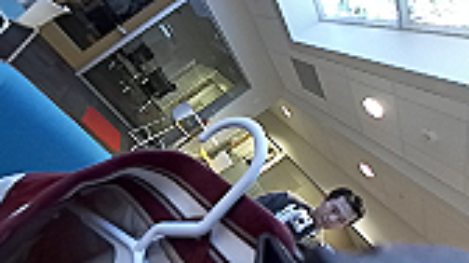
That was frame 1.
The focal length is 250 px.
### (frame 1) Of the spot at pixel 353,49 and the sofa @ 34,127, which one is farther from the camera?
the spot at pixel 353,49

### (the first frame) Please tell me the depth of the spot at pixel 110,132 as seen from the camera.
299 cm

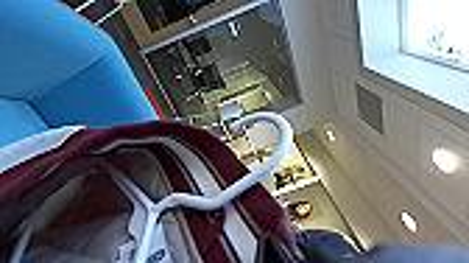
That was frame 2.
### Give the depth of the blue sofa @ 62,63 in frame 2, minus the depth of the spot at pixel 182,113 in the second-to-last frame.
-250 cm

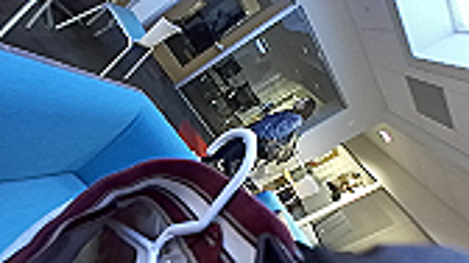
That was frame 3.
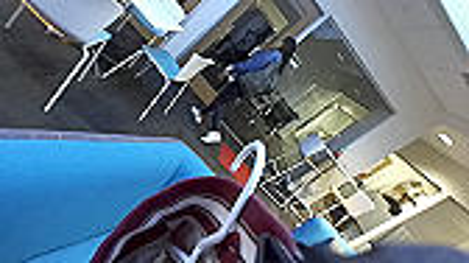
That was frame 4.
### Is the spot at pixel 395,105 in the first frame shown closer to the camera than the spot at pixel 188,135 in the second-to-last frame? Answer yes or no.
yes

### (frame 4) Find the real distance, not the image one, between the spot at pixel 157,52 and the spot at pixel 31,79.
97 cm

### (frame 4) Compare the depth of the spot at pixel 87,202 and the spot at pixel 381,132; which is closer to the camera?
the spot at pixel 87,202

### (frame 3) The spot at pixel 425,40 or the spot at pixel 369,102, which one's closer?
the spot at pixel 425,40

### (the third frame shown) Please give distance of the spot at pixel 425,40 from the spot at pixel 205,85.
254 cm

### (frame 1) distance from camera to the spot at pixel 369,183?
350 cm

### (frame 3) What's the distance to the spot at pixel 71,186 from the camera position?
77 cm

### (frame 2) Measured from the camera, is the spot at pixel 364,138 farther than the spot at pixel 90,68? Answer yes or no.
yes

